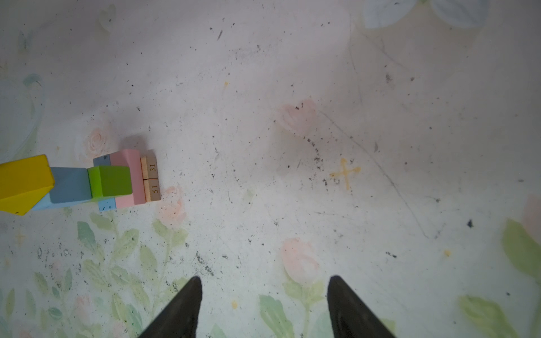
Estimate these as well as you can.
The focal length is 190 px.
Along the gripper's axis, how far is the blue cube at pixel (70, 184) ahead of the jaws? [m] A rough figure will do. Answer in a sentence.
The along-axis distance from the fingertips to the blue cube at pixel (70, 184) works out to 0.09m.
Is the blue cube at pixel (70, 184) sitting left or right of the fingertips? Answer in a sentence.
To reach the blue cube at pixel (70, 184), the hand has to go left.
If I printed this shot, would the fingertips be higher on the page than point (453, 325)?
Yes.
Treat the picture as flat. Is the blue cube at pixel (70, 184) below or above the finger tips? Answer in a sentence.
In the picture, the blue cube at pixel (70, 184) is above the finger tips.
